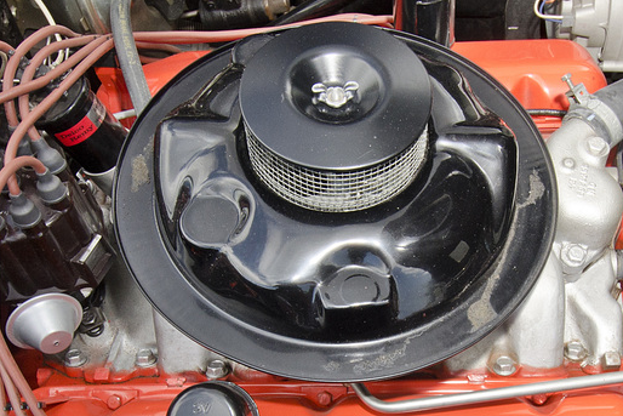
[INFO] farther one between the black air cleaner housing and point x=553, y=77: point x=553, y=77
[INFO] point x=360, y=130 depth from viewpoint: 77.3 cm
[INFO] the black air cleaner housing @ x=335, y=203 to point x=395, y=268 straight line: 7.1 cm
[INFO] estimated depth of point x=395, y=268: 82.8 cm
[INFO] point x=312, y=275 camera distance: 82.1 cm
